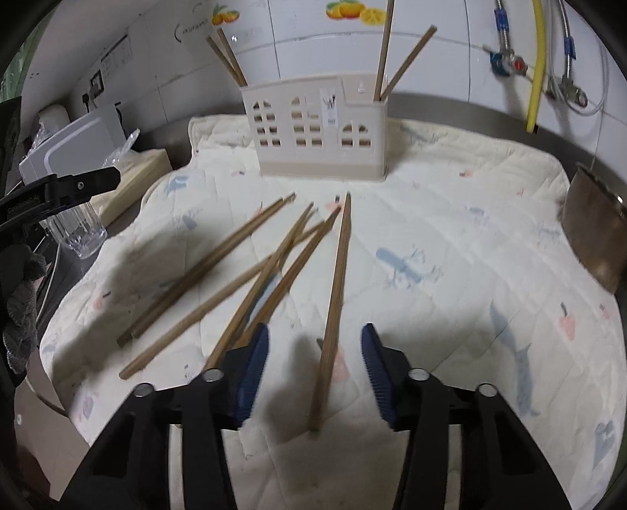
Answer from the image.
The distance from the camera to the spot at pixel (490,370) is 11.5 centimetres.
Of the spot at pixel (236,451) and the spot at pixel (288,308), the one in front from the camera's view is the spot at pixel (236,451).
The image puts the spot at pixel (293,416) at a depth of 11.7 centimetres.
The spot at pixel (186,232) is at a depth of 27.3 centimetres.
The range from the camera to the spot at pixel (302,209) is 27.5 centimetres.
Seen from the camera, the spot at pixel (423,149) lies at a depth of 33.9 centimetres.
